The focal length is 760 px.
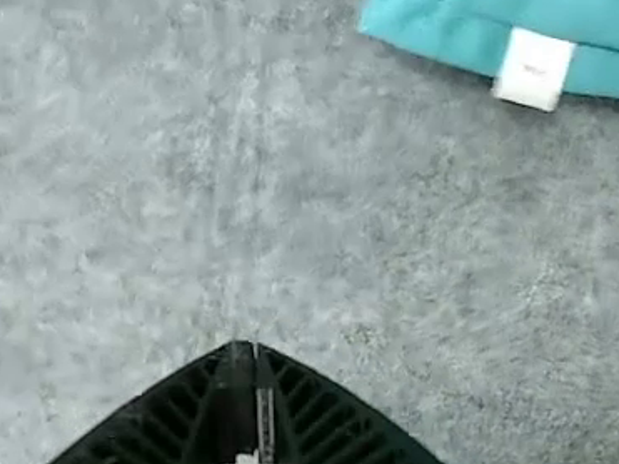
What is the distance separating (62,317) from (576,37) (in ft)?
0.502

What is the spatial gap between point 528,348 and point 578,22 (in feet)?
0.290

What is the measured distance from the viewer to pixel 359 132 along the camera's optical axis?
19.6cm

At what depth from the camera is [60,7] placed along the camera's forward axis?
18.6cm

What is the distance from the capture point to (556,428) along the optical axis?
0.224 m

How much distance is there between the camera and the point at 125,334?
8.46 inches

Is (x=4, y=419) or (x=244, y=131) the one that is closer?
(x=244, y=131)

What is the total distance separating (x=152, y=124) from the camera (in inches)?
7.68

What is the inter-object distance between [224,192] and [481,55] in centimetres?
7.3

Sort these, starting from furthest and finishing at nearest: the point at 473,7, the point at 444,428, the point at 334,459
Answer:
the point at 444,428
the point at 473,7
the point at 334,459

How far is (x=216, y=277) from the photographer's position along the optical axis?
0.209 meters

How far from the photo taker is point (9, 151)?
0.649 ft

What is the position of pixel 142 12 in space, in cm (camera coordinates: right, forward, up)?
(-4.1, 18.6, 5.4)

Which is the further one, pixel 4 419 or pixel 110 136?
pixel 4 419

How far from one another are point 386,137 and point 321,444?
108 mm

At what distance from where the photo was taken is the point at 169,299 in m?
0.211

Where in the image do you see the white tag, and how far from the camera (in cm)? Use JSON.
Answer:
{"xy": [533, 70], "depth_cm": 18.3}

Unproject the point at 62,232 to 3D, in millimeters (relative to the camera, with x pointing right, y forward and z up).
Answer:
(-67, 205, 0)
